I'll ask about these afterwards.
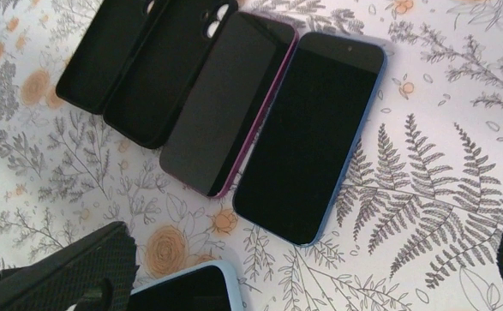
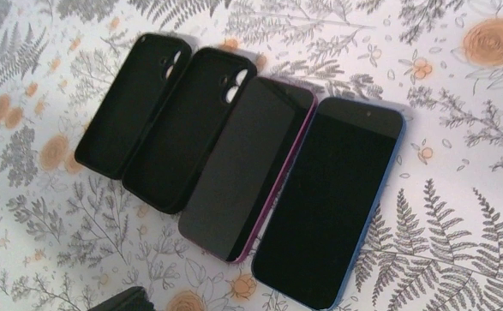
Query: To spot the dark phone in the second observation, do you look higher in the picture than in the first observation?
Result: no
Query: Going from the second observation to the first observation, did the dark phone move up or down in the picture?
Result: up
